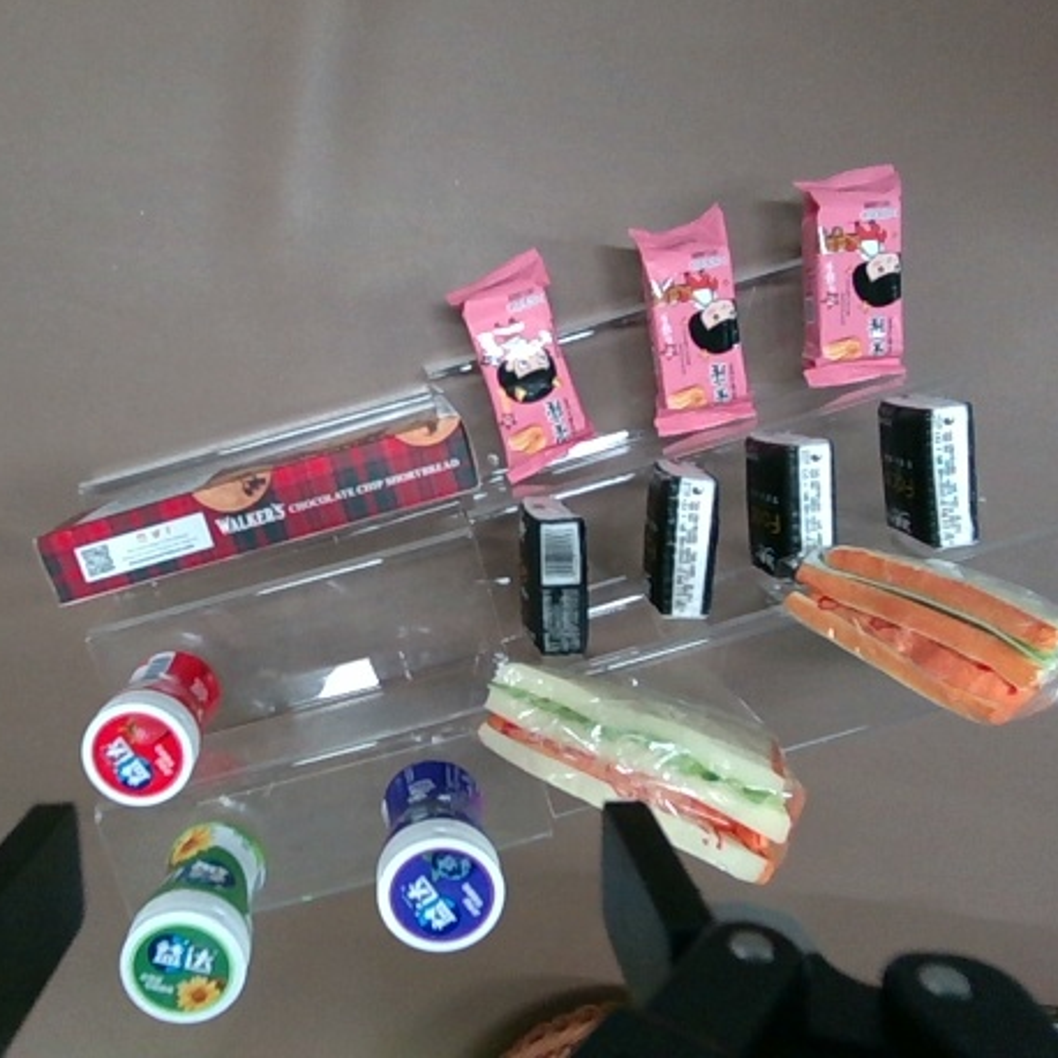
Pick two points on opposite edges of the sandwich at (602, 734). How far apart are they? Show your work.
Real span ≈ 14.6 cm
Edges: (493, 682), (791, 825)
Span in pixels = √((791 - 493)² + (825 - 682)²) = 331 px
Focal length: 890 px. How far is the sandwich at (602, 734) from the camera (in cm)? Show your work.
Depth = focal length · real span / span in pixels = 890 · 14.6 / 331 = 39.3 cm
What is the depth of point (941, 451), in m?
0.44
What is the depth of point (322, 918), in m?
0.63
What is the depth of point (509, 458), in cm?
52.2
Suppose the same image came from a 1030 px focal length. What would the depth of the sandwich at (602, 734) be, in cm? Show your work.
Depth = focal length · real span / span in pixels = 1030 · 14.6 / 331 = 45.4 cm
